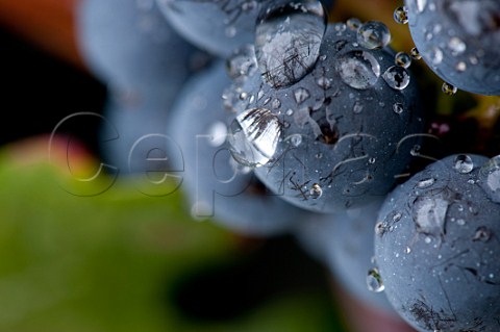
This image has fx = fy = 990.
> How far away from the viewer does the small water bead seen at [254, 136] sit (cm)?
7 centimeters.
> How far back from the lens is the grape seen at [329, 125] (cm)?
It's 7 centimeters away.
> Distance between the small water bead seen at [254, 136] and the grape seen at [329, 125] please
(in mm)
Looks like 5 millimeters.
